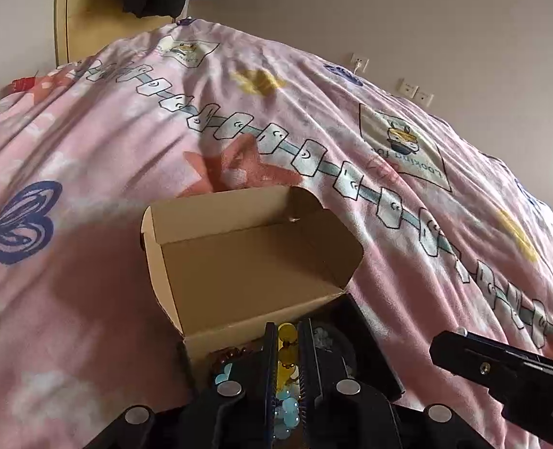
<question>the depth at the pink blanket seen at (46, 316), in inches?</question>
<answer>7.4 inches</answer>
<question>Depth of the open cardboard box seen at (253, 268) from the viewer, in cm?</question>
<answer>25.0 centimetres</answer>
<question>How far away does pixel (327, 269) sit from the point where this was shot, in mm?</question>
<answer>261 millimetres</answer>
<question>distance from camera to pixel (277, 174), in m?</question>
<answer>0.352 metres</answer>
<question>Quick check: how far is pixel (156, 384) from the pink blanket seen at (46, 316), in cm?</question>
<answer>11.6 centimetres</answer>
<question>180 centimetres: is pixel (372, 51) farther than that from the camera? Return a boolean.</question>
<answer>false</answer>
